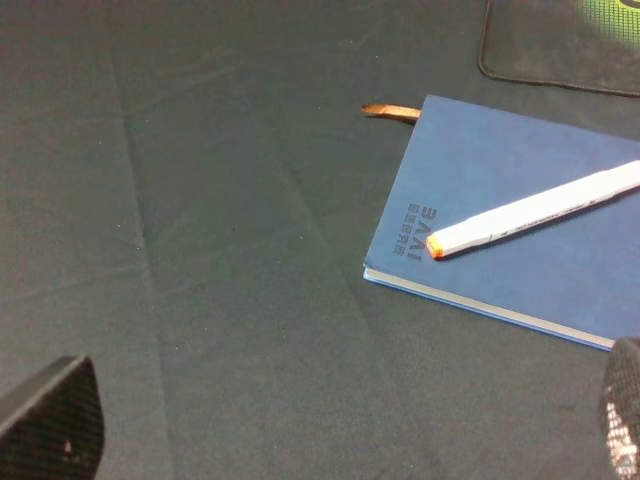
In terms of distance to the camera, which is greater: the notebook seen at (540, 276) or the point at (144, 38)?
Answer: It's the point at (144, 38).
